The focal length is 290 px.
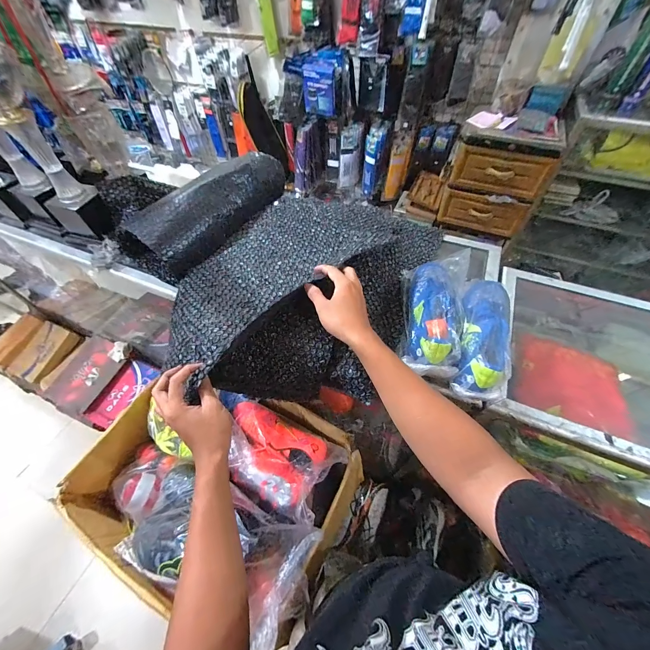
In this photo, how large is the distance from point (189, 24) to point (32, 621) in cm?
359.0

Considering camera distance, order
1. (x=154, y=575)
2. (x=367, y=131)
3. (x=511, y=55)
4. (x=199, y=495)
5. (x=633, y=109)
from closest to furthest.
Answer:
(x=199, y=495) → (x=154, y=575) → (x=633, y=109) → (x=511, y=55) → (x=367, y=131)

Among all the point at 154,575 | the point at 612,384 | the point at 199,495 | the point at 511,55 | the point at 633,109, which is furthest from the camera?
the point at 511,55

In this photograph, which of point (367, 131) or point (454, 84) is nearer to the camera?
point (454, 84)

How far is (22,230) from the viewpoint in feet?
2.719

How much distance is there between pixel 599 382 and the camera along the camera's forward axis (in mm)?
681

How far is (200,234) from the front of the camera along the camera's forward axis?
0.635 metres

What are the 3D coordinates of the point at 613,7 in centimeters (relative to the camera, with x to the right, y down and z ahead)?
(120.4, -132.7, 122.0)

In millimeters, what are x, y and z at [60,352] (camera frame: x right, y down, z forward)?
(-1322, 139, 1458)

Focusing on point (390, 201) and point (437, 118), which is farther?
point (390, 201)

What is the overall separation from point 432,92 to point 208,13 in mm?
1453

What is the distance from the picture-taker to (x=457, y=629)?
0.245 m

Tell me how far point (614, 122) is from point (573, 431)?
154.9 centimetres

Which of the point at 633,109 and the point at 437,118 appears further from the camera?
the point at 437,118

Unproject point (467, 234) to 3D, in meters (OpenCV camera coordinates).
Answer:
(0.849, -0.540, 1.739)

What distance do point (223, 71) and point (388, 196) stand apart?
1.272 metres

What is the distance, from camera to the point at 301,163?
2004mm

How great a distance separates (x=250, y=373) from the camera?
0.562 m

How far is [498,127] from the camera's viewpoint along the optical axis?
54.97 inches

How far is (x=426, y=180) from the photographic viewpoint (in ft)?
6.187

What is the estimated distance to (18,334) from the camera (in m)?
1.494

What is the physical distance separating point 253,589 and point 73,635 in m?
1.122

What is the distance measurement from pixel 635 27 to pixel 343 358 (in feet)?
6.355
